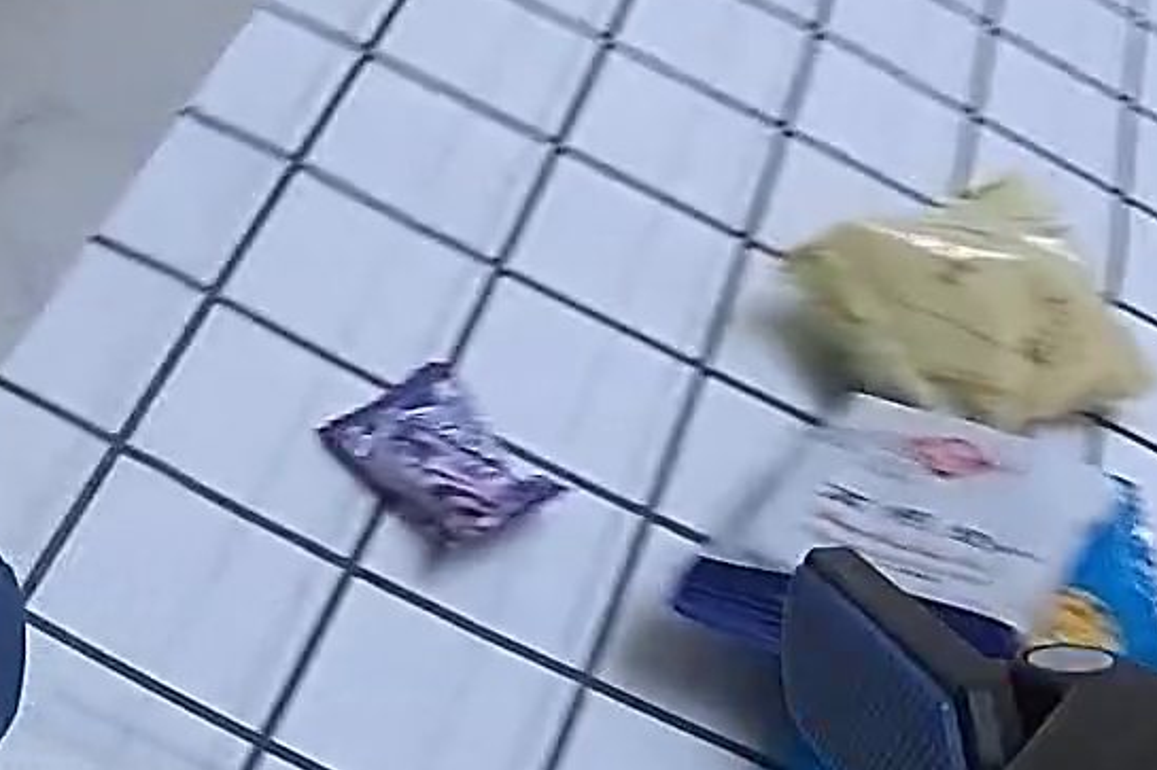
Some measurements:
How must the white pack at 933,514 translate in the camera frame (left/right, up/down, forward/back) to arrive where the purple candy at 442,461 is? left 8.8 centimeters, up 0.9 centimeters, forward 1.6 centimeters
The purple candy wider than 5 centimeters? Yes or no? no
